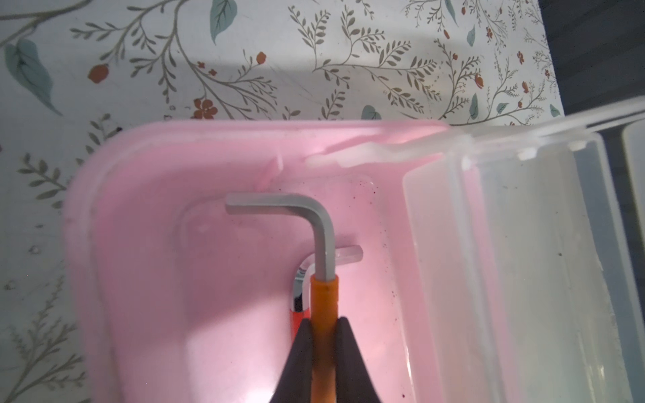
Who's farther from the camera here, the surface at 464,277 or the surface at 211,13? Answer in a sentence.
I think the surface at 211,13.

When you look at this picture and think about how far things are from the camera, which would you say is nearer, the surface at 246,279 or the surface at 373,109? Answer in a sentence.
It's the surface at 246,279.

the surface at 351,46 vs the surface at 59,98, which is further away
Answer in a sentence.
My answer is the surface at 351,46.

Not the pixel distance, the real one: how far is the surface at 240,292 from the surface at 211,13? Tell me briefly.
roughly 15.7 centimeters

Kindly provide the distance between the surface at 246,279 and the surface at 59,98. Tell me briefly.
~11.9 centimeters

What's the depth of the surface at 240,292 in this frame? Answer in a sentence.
It's roughly 12.6 centimeters from the lens.

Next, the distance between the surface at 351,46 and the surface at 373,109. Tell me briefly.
About 5.1 centimeters, straight-line.

